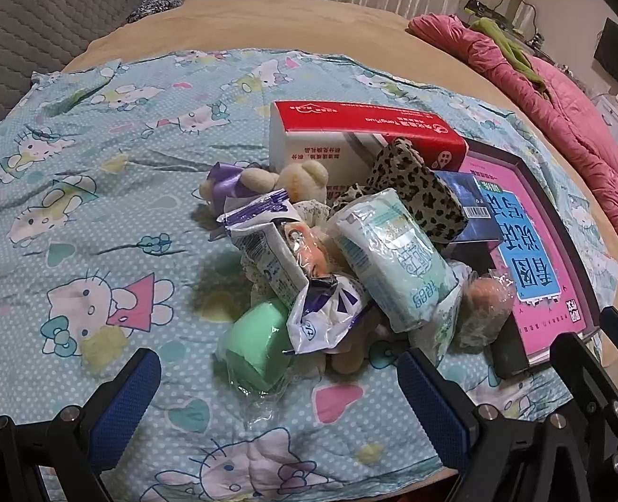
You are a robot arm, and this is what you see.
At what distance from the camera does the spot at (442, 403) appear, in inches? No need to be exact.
It's roughly 3 inches from the lens.
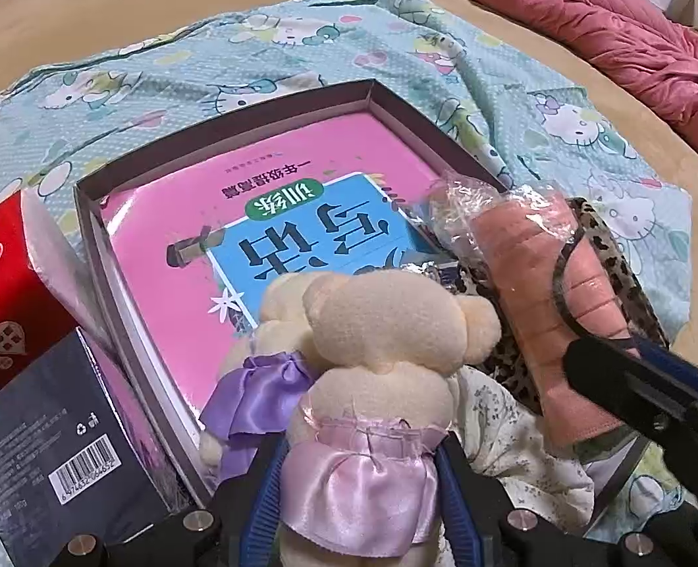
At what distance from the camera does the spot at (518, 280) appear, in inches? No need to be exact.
It's roughly 5 inches from the lens.
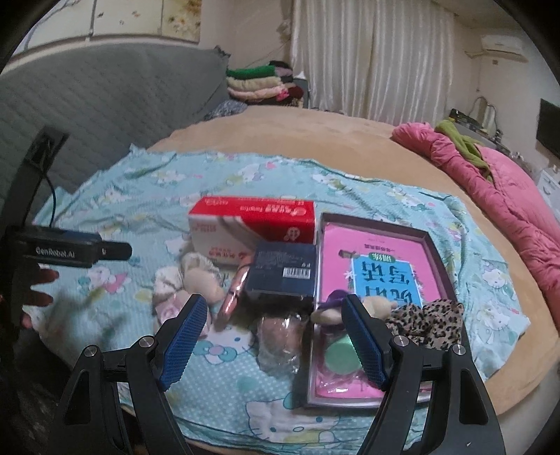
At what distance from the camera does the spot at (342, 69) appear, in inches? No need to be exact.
It's roughly 77 inches from the lens.
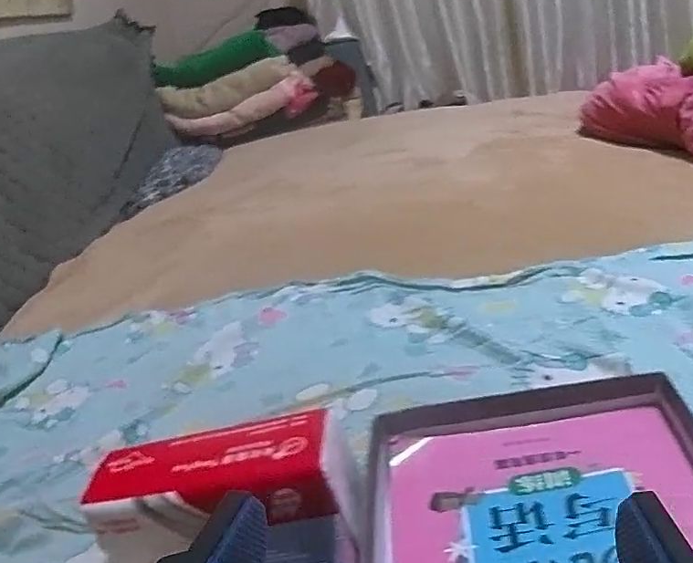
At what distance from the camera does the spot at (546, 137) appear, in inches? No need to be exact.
It's roughly 47 inches from the lens.
